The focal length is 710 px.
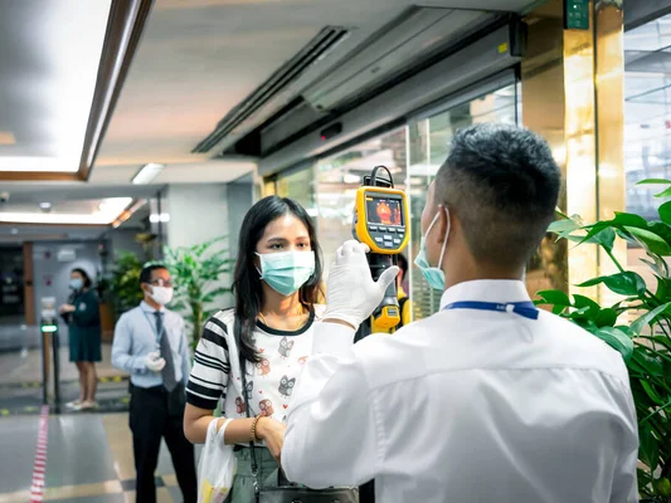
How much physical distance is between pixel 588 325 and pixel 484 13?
186 cm

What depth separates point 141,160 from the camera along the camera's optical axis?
7459 millimetres

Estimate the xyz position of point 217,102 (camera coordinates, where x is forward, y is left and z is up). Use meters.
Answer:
(5.00, 0.83, 1.05)

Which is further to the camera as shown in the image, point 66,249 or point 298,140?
point 66,249

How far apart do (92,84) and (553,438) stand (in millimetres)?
4785

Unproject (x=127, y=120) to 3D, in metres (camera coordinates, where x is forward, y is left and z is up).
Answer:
(5.36, 1.56, 0.99)

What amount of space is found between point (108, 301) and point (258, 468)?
16918mm

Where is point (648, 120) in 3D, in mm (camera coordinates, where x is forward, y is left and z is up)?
(3022, -1316, 552)

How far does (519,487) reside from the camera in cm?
105

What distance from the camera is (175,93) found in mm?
4664

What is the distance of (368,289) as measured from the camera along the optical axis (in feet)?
4.46

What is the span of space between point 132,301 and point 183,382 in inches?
298

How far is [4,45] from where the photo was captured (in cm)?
402

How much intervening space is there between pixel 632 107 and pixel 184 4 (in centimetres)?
196

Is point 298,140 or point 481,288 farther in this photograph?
point 298,140

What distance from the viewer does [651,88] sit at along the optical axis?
3014 mm

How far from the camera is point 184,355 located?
452cm

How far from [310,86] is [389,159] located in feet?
2.98

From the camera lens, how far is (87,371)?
28.1ft

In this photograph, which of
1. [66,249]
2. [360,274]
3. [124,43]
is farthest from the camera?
[66,249]

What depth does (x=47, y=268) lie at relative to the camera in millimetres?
22817

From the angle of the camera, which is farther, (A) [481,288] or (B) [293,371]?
(B) [293,371]

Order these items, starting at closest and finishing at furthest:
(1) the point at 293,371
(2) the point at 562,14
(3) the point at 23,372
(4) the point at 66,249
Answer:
(1) the point at 293,371 → (2) the point at 562,14 → (3) the point at 23,372 → (4) the point at 66,249
